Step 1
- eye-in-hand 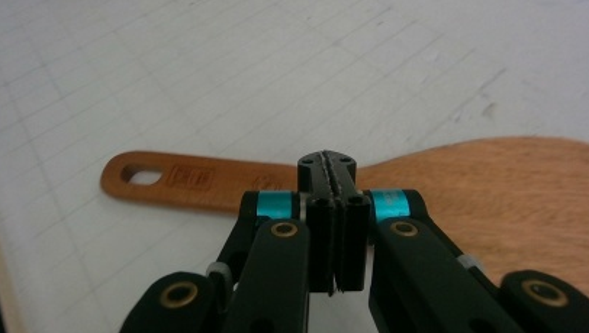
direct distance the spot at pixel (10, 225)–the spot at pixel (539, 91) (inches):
10
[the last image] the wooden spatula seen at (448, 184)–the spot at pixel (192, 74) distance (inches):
6
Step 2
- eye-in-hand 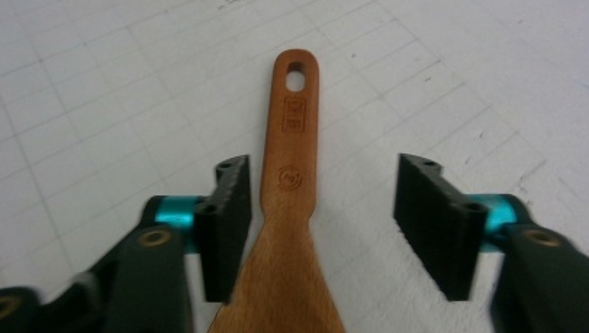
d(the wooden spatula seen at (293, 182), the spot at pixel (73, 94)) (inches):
5
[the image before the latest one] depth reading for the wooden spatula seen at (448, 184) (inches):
5
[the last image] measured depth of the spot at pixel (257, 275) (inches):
5
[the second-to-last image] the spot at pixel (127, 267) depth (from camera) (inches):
5
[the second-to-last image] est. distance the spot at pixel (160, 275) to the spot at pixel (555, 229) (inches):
6
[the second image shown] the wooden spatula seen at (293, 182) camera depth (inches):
6
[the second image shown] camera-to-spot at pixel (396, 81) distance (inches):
7
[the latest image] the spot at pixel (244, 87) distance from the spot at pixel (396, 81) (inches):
3
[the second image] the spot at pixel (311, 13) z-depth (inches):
8
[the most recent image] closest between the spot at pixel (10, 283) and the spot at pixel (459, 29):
spot at pixel (10, 283)
